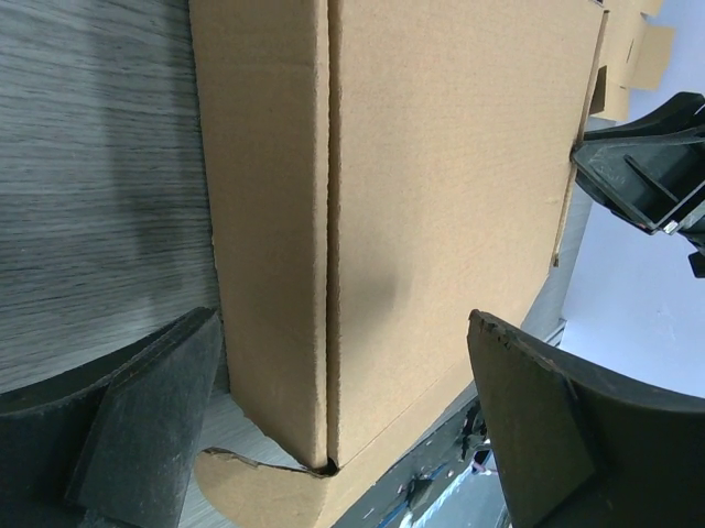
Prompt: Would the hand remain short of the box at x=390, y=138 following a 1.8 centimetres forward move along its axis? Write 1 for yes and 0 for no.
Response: 1

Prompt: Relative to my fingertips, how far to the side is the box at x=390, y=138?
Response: right: 1.5 centimetres

